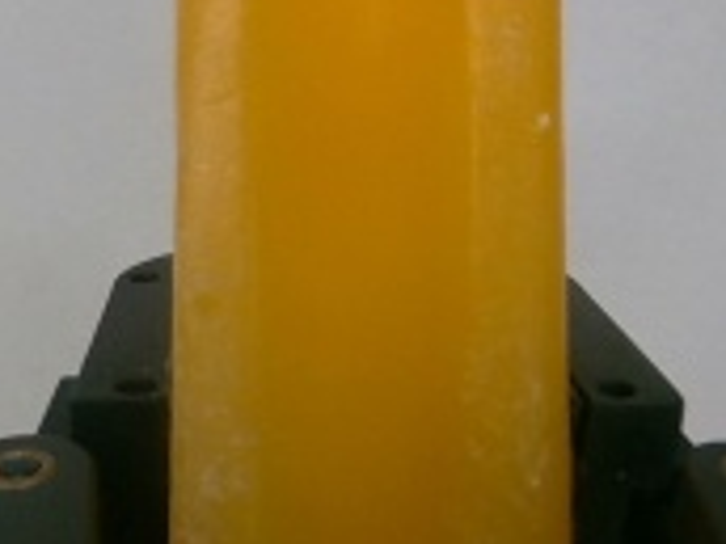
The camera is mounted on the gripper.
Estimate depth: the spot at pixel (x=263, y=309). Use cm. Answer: 7.4 centimetres.
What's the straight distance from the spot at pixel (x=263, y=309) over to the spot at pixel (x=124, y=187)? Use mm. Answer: 135 millimetres.
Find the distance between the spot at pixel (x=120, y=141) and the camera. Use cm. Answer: 20.3 centimetres.
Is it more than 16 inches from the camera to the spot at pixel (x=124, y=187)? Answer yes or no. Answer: No.
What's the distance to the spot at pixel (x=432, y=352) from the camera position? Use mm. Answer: 75 millimetres.
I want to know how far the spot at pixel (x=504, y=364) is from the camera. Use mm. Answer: 76 millimetres.
